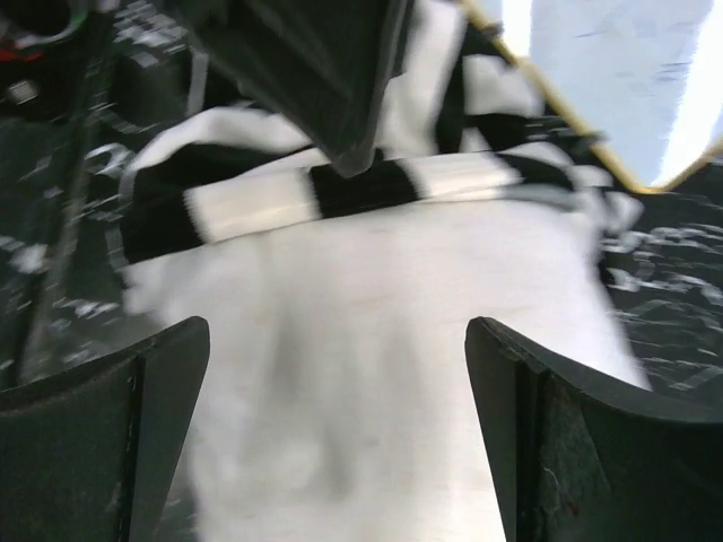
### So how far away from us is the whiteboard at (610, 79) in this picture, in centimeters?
42.7 cm.

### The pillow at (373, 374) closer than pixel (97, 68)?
Yes.

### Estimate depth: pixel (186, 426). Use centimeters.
12.9 cm.

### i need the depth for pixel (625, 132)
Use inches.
17.0 in.

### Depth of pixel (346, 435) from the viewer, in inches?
8.1 in.

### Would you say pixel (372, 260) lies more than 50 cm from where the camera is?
No.

